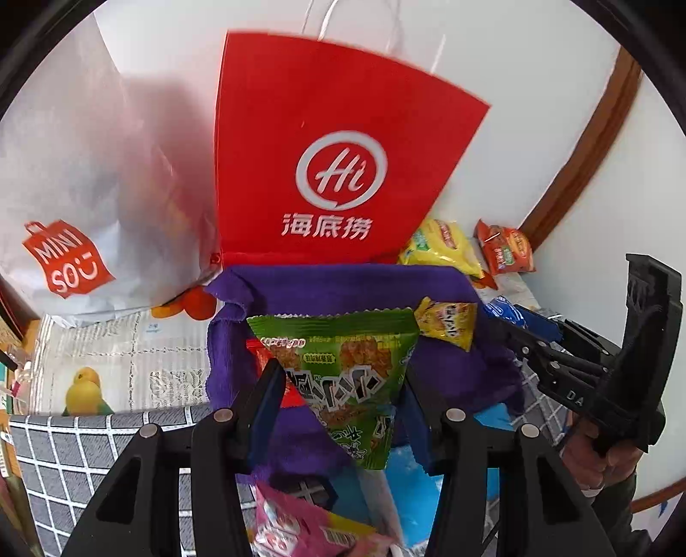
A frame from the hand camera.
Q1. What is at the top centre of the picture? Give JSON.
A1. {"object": "red paper bag"}

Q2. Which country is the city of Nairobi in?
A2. Nairobi is in Kenya.

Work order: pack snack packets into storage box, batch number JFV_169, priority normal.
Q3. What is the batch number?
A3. The batch number is JFV_169.

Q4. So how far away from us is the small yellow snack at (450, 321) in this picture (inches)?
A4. Somewhere near 11.6 inches.

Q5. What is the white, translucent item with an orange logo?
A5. A plastic shopping bag

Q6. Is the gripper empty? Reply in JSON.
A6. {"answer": "no"}

